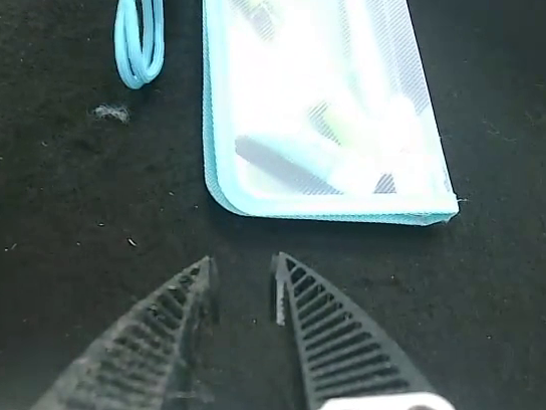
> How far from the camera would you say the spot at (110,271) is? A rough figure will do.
The range from the camera to the spot at (110,271) is 20 cm.
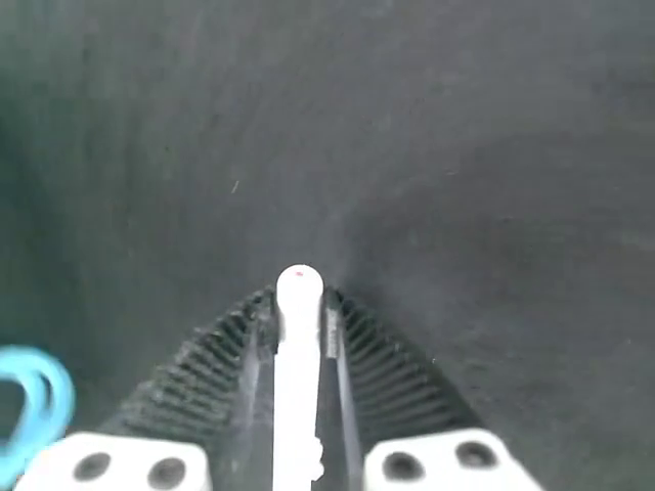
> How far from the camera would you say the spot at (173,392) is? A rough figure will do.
The range from the camera to the spot at (173,392) is 9 cm.
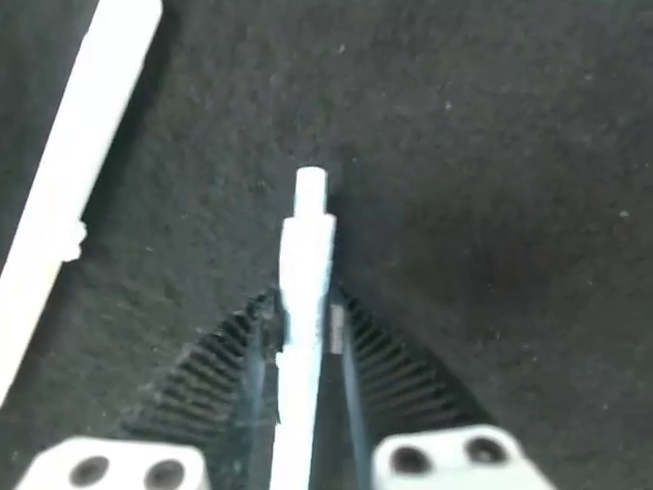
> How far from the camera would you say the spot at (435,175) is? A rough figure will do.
The range from the camera to the spot at (435,175) is 12 cm.
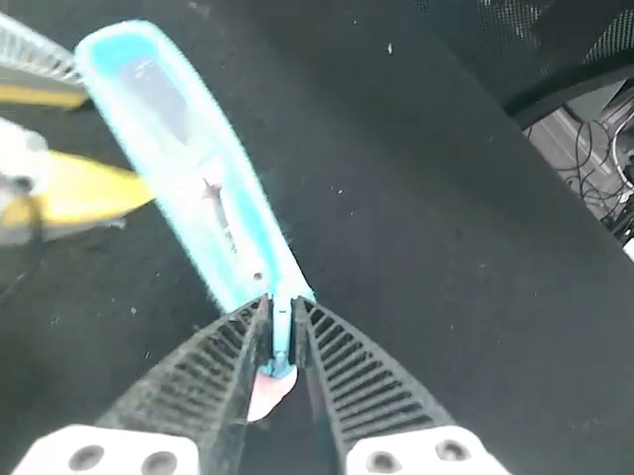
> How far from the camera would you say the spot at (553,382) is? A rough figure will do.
The range from the camera to the spot at (553,382) is 39 cm.
